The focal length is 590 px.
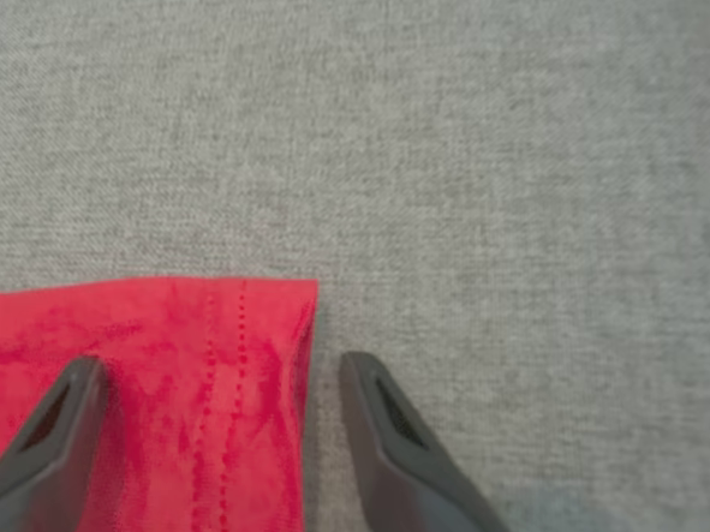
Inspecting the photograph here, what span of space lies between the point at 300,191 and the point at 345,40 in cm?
3.8

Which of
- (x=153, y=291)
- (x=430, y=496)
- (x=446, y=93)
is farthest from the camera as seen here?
(x=446, y=93)

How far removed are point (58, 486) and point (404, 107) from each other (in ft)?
0.307

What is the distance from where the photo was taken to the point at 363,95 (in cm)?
12.6

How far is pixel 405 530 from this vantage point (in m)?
0.080

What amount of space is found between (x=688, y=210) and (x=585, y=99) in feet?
0.089

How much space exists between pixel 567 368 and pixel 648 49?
0.067 meters

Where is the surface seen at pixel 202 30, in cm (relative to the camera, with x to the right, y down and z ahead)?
(-3.4, -5.3, 13.5)

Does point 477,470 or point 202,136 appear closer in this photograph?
point 477,470

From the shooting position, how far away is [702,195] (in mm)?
117

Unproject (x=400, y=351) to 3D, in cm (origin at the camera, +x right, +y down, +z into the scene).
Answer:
(0.7, 1.4, 10.2)

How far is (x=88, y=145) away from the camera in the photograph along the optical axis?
119 mm

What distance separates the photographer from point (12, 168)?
0.382ft

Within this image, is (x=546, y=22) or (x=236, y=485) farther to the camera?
(x=546, y=22)

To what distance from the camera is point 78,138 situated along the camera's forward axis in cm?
12.0

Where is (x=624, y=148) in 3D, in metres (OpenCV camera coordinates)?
(0.046, -0.020, 0.121)

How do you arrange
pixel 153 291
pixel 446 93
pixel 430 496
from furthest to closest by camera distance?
pixel 446 93 → pixel 153 291 → pixel 430 496

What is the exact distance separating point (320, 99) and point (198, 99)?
0.083ft

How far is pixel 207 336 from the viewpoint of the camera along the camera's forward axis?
0.100 meters

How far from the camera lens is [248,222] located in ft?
0.367

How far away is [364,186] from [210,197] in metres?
0.029

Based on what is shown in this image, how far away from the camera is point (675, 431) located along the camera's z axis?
0.099 meters

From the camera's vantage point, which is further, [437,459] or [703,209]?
[703,209]
